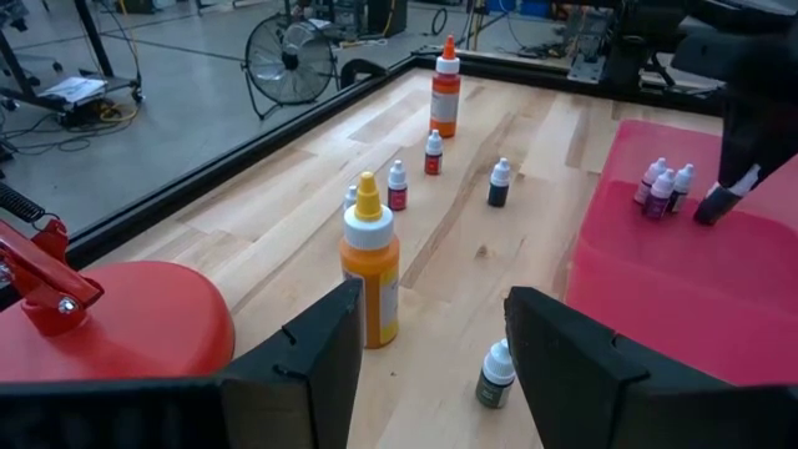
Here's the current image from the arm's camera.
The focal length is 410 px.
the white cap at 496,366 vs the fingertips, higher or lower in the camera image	Lower
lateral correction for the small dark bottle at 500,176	Right
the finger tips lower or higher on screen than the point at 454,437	Higher
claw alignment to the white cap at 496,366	0.041 m right, 0.091 m down
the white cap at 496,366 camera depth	0.221 m
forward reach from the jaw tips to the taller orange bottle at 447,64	0.420 m
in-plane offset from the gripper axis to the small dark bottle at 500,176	0.084 m right, 0.031 m down
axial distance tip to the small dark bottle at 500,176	0.288 m
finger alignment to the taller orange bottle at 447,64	0.041 m right, 0.075 m up
